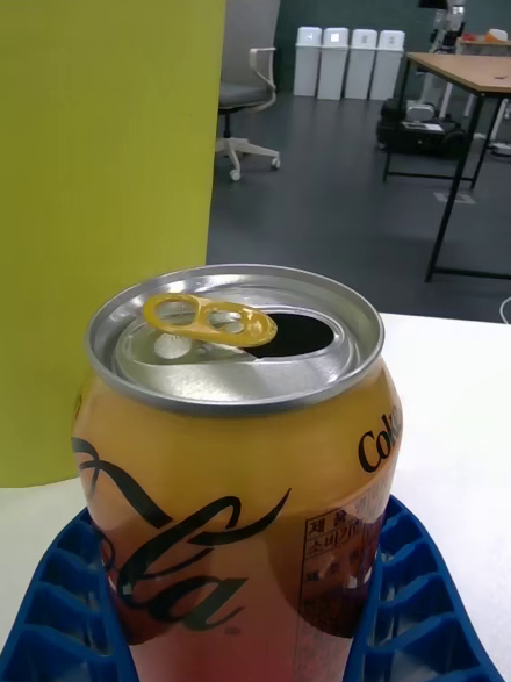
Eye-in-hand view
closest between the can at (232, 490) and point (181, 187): can at (232, 490)
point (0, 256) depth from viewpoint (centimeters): 13.2
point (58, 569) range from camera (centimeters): 9.7
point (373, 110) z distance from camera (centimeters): 467.6
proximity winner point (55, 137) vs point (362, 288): point (55, 137)
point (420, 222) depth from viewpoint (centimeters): 233.9
